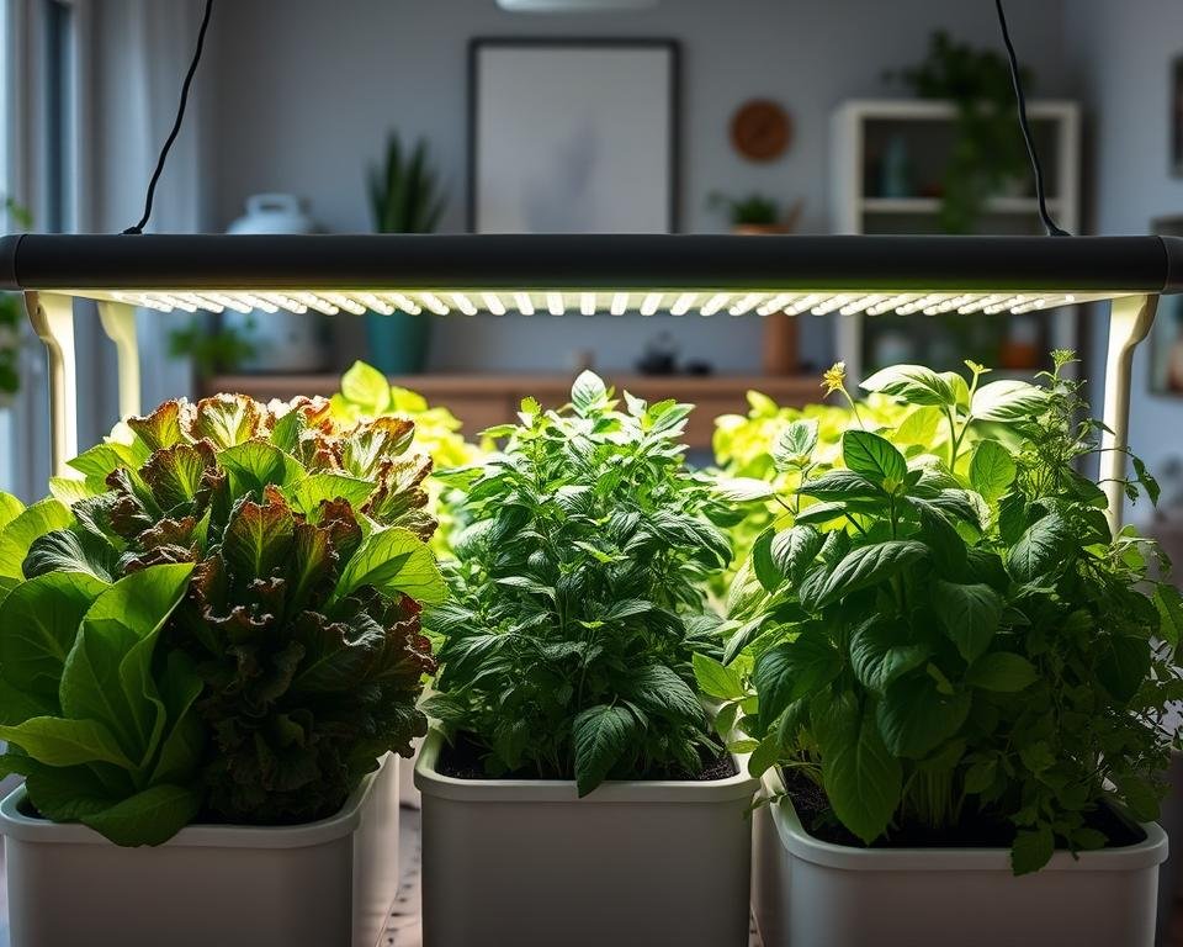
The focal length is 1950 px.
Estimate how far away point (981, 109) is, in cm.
409.4
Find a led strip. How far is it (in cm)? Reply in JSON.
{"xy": [604, 305], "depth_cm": 115.1}
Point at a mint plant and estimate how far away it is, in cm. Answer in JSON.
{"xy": [581, 594], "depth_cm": 111.3}
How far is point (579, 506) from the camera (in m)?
1.144
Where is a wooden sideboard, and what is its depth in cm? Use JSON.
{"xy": [546, 390], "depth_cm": 398.5}
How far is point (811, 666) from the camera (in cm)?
104.8
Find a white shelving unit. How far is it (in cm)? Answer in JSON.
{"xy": [927, 173], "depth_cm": 435.3}
